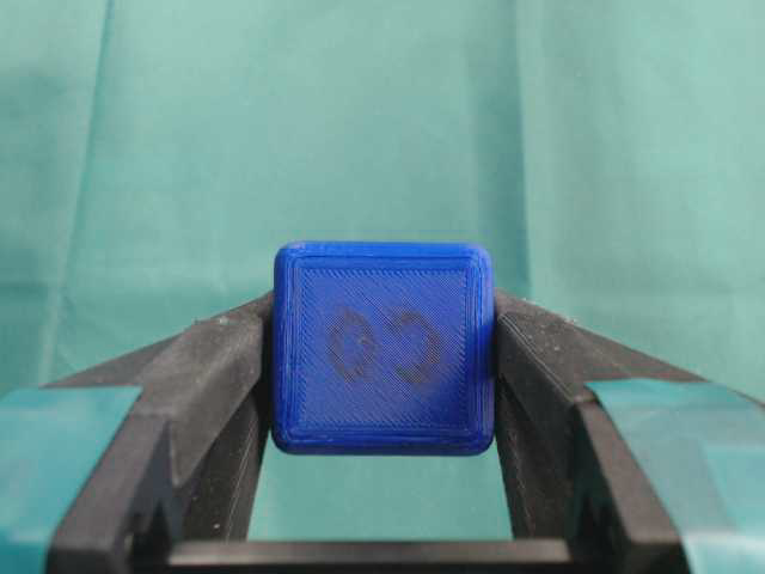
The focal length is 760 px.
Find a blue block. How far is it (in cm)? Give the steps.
Location: (384, 325)
Edges: (274, 347), (490, 347)
Span in the image = 490 − 274 = 216 px
Real span ≈ 4.1 cm
Distance = focal length × real span ÷ span in the image = 760 × 4.1 ÷ 216 = 14.4 cm
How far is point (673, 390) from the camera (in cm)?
10.2
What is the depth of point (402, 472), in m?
0.364
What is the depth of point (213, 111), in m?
0.420
